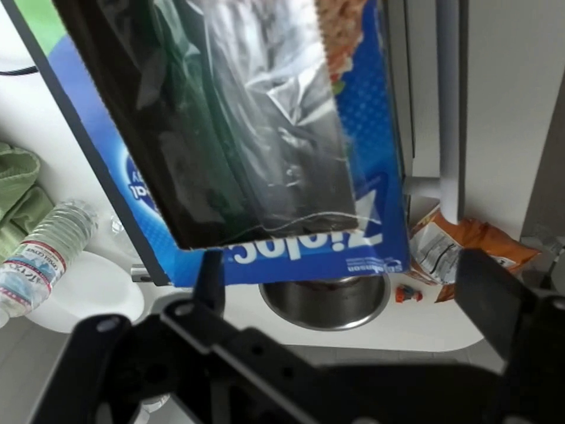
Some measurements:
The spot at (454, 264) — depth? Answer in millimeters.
about 499 mm
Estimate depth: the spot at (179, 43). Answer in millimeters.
about 175 mm
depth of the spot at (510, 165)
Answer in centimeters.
about 47.6 cm
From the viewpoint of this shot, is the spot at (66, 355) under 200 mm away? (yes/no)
yes
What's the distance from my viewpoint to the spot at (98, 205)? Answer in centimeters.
about 57.5 cm
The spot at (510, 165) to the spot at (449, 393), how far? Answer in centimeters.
about 44.9 cm
